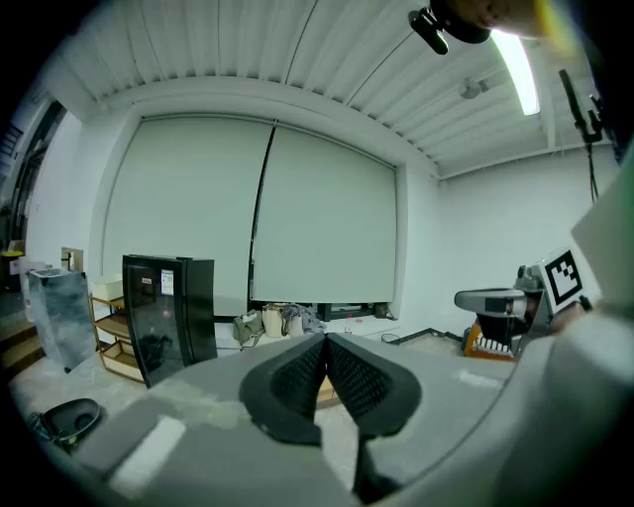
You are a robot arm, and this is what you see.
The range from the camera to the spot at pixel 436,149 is 5.5 feet.
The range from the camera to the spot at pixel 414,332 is 6.2 feet.
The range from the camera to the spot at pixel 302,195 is 4.9 feet.
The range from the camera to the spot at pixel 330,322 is 5.4 feet.
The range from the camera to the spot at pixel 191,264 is 1.8 feet.
